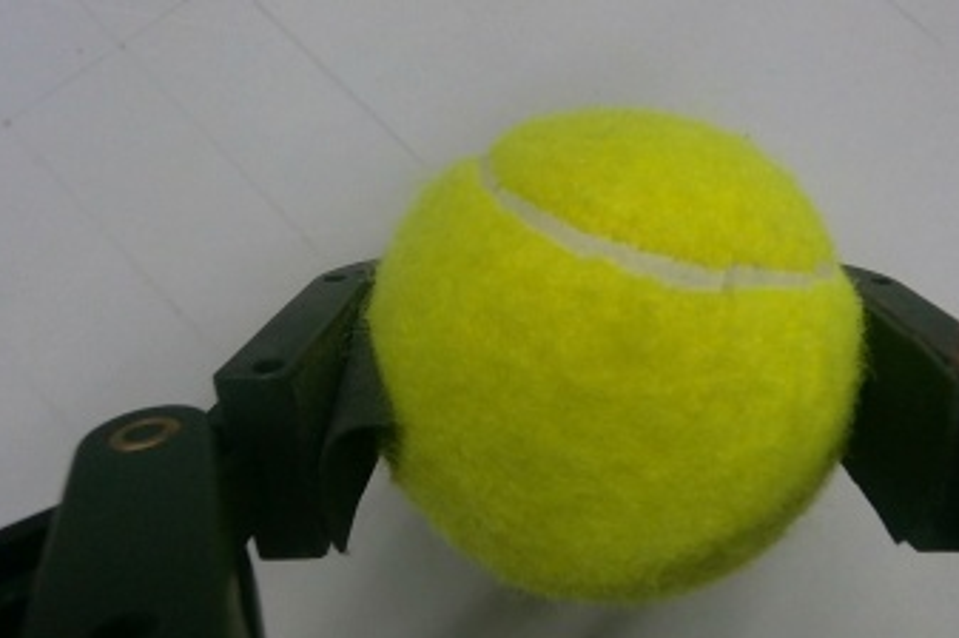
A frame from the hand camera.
- Width of the fuzzy yellow-green tennis ball at (616, 314) please. Don't use digits.
- five centimetres
